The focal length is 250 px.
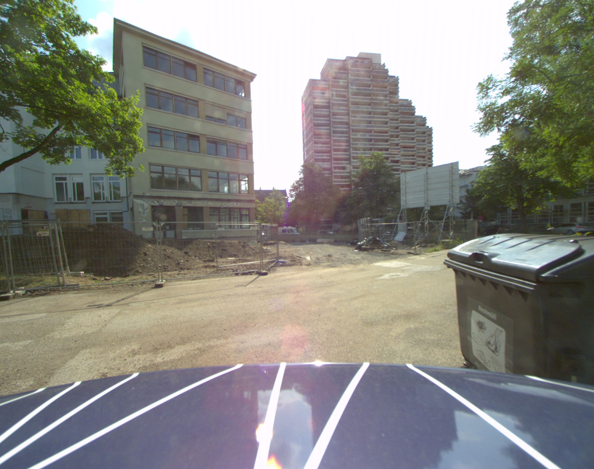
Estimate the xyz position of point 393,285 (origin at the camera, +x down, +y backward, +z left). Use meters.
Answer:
(1.60, -7.73, -2.95)

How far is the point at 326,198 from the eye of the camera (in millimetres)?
37537

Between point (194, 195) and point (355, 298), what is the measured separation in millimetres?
24203

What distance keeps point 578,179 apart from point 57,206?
39.4m

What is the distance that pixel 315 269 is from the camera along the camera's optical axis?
11.1 metres

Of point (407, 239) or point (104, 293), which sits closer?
point (104, 293)

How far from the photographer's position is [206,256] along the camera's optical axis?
564 inches

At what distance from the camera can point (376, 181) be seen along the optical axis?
29.9 m

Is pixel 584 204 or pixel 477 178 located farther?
pixel 477 178

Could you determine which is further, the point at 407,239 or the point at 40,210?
the point at 40,210

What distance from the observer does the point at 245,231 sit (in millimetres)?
29894

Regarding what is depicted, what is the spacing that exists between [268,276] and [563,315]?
854 cm

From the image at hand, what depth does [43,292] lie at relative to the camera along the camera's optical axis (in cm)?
641

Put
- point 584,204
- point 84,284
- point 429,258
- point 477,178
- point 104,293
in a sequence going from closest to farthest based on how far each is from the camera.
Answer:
point 104,293
point 84,284
point 429,258
point 584,204
point 477,178

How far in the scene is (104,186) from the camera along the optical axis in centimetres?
3310

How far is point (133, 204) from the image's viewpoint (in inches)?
888

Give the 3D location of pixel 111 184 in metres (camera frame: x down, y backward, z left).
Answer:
(-5.71, -27.05, 21.21)

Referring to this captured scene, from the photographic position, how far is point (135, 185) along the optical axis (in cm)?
2267

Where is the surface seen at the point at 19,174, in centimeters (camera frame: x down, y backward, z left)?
(-578, -2258, 2700)

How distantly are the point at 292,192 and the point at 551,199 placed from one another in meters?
34.0

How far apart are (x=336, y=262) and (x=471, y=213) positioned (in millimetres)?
38173

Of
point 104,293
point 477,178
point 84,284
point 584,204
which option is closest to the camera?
point 104,293

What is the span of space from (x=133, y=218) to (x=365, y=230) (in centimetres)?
2460
